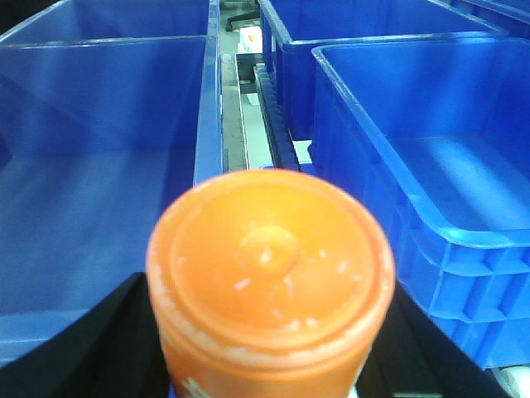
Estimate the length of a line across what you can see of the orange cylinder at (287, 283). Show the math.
True size ≈ 4.9 cm
Opposite edges: (148, 283), (394, 283)
Size in pixels = 394 − 148 = 246 px
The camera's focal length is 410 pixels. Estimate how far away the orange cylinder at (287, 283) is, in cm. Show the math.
Depth = focal length × true size / size in pixels = 410 × 4.9 / 246 = 8.2 cm
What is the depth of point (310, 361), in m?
0.072
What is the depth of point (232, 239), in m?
0.084
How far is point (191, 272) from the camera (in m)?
0.080
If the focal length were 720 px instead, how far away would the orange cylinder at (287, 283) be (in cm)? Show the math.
Depth = focal length × true size / size in pixels = 720 × 4.9 / 246 = 14.3 cm
